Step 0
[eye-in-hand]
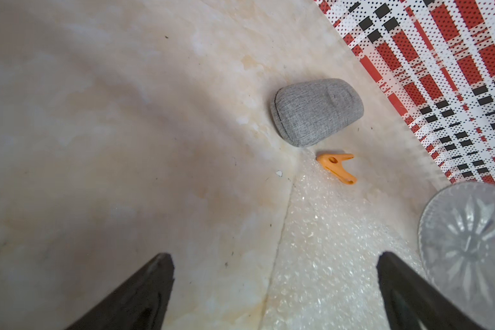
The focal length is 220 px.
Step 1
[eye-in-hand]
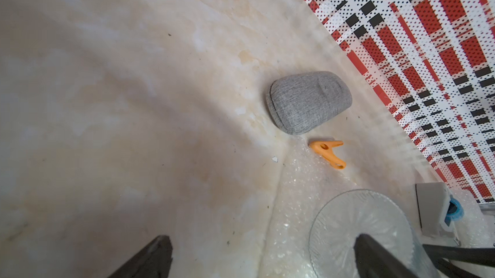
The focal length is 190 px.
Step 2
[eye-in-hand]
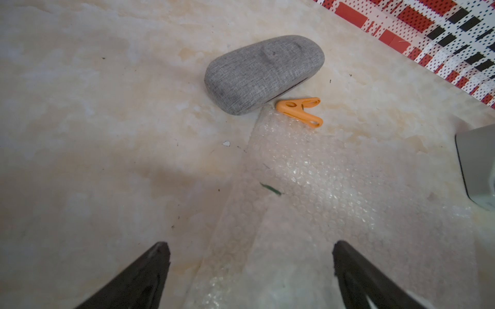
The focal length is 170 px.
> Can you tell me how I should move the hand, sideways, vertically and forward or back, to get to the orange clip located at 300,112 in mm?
To land the fingertips on the orange clip located at 300,112, translate the gripper 59 mm to the right, 36 mm up and 139 mm forward.
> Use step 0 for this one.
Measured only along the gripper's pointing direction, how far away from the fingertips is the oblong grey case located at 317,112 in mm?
The along-axis distance from the fingertips to the oblong grey case located at 317,112 works out to 137 mm.
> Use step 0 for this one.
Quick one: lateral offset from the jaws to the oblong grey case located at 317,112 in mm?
Laterally, the oblong grey case located at 317,112 lies away from the gripper tips by 43 mm to the right.
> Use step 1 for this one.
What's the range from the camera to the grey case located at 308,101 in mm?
Relative to the camera, the grey case located at 308,101 sits at a depth of 201 mm.
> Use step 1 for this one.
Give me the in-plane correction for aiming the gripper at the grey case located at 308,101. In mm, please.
In its own frame, the gripper should go toward the grey case located at 308,101 by 49 mm to the right and 28 mm up.
